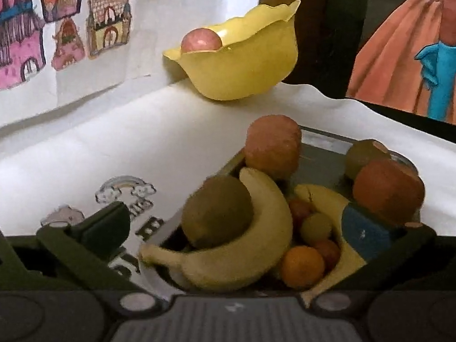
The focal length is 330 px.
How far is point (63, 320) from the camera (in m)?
0.048
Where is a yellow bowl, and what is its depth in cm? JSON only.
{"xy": [259, 52], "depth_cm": 42.8}
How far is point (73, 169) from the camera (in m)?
0.314
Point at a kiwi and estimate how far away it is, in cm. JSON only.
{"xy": [216, 213], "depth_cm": 22.7}
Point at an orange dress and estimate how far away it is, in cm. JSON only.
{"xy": [444, 11], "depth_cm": 69.6}
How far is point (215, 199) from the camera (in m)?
0.233
